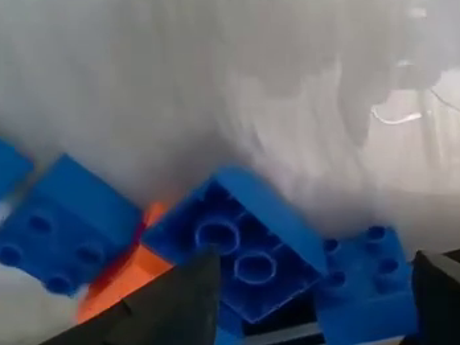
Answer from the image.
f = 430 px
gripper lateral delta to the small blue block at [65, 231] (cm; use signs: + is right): -7.0
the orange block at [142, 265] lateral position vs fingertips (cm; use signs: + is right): -4.7
